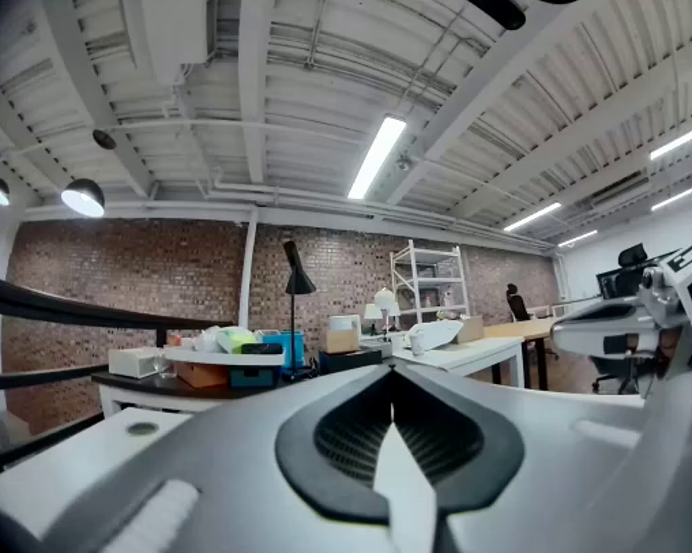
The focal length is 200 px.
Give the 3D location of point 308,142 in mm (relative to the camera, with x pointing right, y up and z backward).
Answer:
(-499, 1592, -2225)

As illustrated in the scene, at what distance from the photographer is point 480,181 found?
2138 millimetres

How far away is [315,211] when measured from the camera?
3.151 meters

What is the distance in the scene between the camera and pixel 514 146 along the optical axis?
186.7 cm

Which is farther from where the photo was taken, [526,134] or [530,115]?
[526,134]

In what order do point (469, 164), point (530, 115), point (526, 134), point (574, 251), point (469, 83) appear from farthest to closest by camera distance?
point (574, 251) > point (469, 164) > point (526, 134) > point (530, 115) > point (469, 83)

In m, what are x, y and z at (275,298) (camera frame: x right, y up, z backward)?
(-0.932, -0.299, -2.744)

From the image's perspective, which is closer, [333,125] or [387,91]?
[387,91]

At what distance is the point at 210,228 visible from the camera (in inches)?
107.61

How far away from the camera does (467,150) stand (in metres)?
2.128

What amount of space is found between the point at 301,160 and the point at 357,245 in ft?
4.843

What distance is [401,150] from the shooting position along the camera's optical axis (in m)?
2.274

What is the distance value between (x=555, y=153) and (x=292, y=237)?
12.663 feet

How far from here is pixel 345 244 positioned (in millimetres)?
3155

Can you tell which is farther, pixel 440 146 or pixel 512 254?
pixel 512 254

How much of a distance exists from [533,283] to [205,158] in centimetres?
735.7

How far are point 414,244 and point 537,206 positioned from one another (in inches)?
109.23

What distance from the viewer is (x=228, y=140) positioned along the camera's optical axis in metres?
2.087

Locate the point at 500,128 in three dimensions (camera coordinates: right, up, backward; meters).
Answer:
(1.773, 1.785, -1.677)

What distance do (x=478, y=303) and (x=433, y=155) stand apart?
309.2 centimetres

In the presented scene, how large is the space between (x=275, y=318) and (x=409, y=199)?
2.824 meters

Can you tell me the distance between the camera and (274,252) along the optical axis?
2882mm

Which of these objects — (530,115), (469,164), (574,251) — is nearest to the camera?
(530,115)
